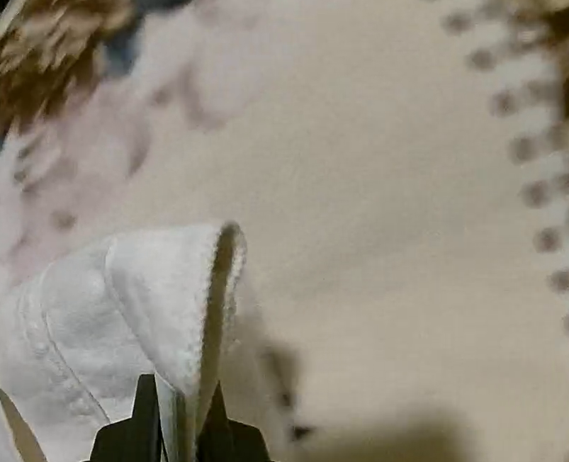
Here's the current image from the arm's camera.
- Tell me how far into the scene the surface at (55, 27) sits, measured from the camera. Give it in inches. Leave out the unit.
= 11
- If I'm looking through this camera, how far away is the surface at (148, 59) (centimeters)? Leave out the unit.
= 24
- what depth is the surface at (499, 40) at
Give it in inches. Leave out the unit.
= 7
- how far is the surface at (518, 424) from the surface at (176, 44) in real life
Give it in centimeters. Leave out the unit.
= 27
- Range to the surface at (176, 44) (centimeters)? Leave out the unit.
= 24
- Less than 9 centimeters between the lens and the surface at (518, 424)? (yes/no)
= No.
